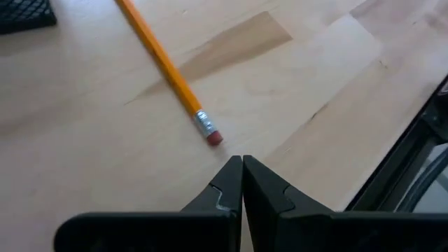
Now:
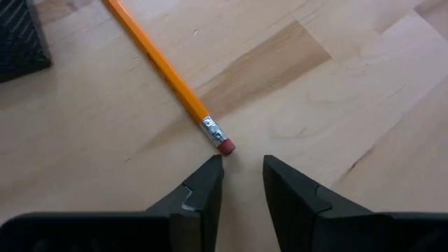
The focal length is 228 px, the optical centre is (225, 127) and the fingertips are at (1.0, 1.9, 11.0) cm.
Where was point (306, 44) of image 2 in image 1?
[274, 27]
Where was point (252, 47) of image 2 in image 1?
[230, 27]
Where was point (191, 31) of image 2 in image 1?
[179, 11]
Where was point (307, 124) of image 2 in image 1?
[275, 85]
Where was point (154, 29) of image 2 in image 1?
[147, 7]
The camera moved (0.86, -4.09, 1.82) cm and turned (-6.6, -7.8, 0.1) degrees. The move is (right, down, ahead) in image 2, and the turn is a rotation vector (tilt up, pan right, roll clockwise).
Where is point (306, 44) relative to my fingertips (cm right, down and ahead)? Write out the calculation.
Same point in image 1: (274, 27)
Lens distortion: small
Without the rotation = (274, 27) rotated by (6.6, 7.8, -0.1) degrees = (312, -11)
Shift in y = -11 − 44 = -55 px
Pixels from centre = -11 − 127 = -138 px
Depth = (focal length × move down − pixels from centre × move ahead) ÷ shift = (228 × (-4.09) − (-138) × 1.82) ÷ (-55) = (-932.52 − (-251.16)) ÷ (-55) = -681.36 ÷ (-55) = 12.4 cm
Right of the camera = (x − centre x) × depth ÷ focal length = (306 − 225) × 12.4 ÷ 228 = 4.4 cm
Down from the camera = (y − centre y) × depth ÷ focal length = (44 − 127) × 12.4 ÷ 228 = -4.5 cm
Offset = (right, down, depth) − fingertips = (4.4, -4.5, 12.4) − (1.0, 1.9, 11.0) = (3.4, -6.4, 1.4) cm
Between the fingers? no
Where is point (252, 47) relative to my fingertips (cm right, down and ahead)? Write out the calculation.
Same point in image 1: (230, 27)
Lens distortion: small
Without the rotation = (230, 27) rotated by (6.6, 7.8, -0.1) degrees = (262, -8)
Shift in y = -8 − 47 = -55 px
Pixels from centre = -8 − 127 = -135 px
Depth = (focal length × move down − pixels from centre × move ahead) ÷ shift = (228 × (-4.09) − (-135) × 1.82) ÷ (-55) = (-932.52 − (-245.7)) ÷ (-55) = -686.82 ÷ (-55) = 12.5 cm
Right of the camera = (x − centre x) × depth ÷ focal length = (252 − 225) × 12.5 ÷ 228 = 1.5 cm
Down from the camera = (y − centre y) × depth ÷ focal length = (47 − 127) × 12.5 ÷ 228 = -4.4 cm
Offset = (right, down, depth) − fingertips = (1.5, -4.4, 12.5) − (1.0, 1.9, 11.0) = (0.5, -6.3, 1.5) cm
Between the fingers? no
